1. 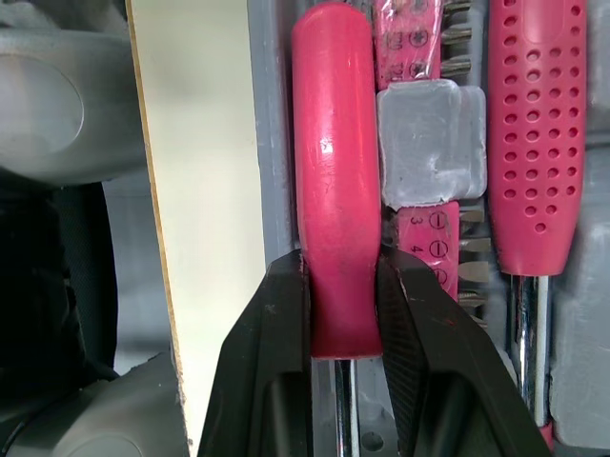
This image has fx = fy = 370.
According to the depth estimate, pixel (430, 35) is 10 cm from the camera.
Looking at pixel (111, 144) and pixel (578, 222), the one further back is pixel (111, 144).
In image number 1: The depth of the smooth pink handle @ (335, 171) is 9 cm.
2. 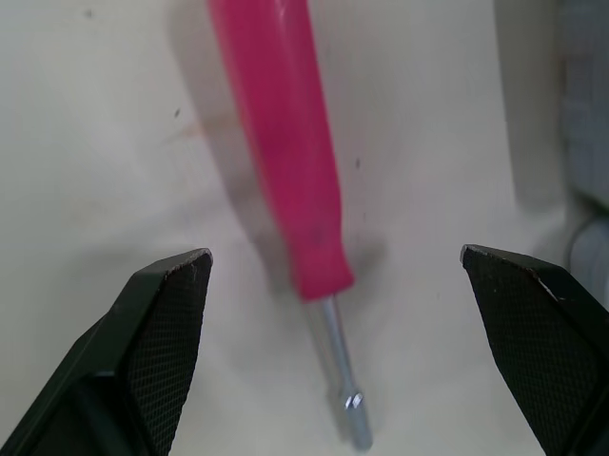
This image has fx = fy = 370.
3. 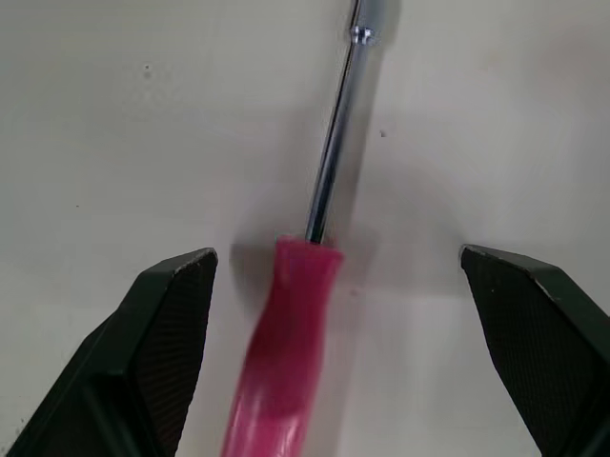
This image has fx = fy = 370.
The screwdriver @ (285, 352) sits 9 cm from the camera.
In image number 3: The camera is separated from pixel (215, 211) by 10 cm.
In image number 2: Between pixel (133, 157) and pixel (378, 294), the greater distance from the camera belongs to pixel (378, 294).
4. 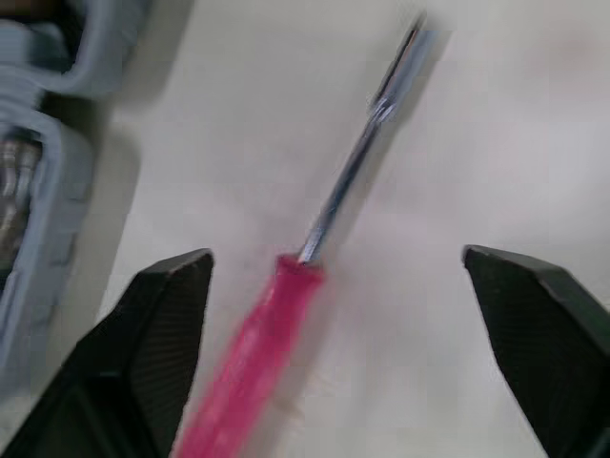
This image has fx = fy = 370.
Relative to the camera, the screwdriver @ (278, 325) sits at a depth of 13 cm.
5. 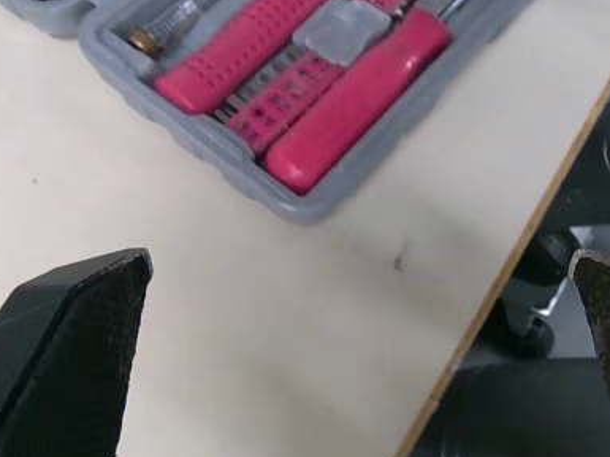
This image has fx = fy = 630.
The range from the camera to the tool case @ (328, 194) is 22 cm.
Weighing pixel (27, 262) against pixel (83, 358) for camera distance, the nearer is pixel (83, 358).
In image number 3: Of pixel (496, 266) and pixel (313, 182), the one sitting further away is pixel (313, 182).
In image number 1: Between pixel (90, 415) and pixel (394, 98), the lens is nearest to pixel (394, 98).
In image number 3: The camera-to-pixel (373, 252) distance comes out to 10 cm.
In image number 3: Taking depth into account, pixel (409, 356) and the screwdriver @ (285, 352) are 3 cm apart.
